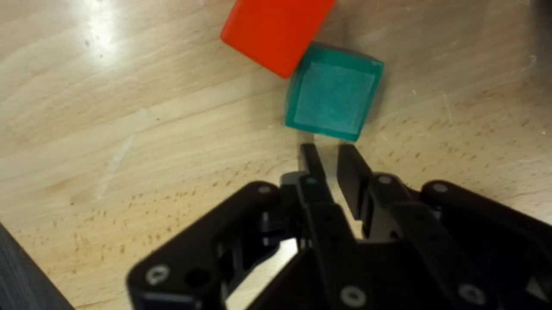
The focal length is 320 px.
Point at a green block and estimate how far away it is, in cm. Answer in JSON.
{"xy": [334, 82], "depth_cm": 12.2}
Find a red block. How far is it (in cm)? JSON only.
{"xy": [271, 27], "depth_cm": 10.1}
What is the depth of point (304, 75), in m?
0.120
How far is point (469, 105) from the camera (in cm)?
15.1
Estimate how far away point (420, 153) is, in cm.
16.2
